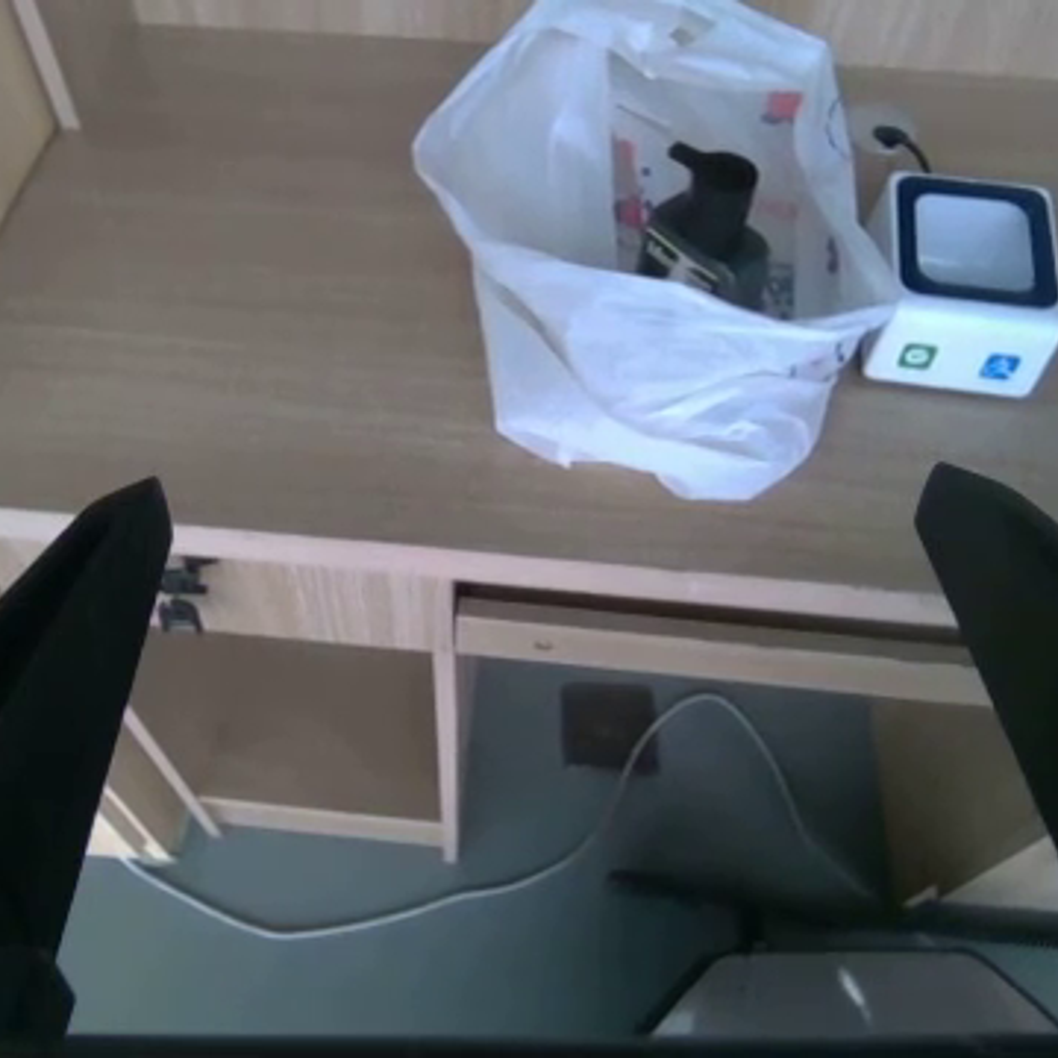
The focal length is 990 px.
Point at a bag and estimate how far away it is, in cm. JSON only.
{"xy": [656, 380], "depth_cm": 45.1}
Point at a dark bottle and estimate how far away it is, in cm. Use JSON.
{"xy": [700, 248], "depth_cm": 46.5}
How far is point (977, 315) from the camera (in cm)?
50.3
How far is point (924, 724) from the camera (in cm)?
101.4
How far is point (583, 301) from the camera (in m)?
0.454
